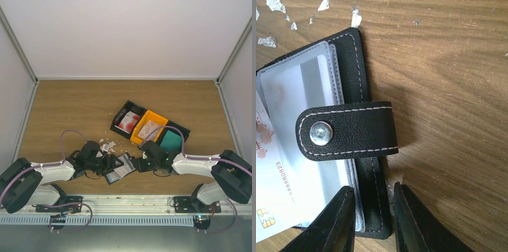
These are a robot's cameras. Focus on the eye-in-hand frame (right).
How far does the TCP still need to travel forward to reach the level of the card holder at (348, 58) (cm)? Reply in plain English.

To be level with the card holder at (348, 58), the gripper must still advance 3.2 cm.

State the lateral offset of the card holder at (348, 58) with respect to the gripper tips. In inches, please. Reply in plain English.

The arm's lateral step to align the jaws with the card holder at (348, 58) is 0.5 in left.

